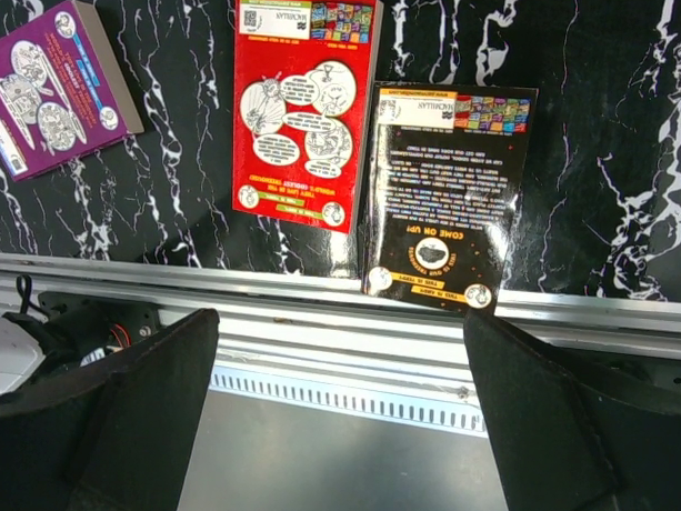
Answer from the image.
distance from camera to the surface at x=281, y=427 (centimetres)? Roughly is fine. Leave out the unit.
55
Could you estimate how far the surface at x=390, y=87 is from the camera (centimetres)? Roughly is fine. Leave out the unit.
36
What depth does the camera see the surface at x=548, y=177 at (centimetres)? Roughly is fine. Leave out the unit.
36
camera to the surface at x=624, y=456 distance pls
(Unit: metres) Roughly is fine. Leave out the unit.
0.06
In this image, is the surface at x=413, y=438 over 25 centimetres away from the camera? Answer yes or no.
Yes.
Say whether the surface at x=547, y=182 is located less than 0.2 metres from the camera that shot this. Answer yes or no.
No.
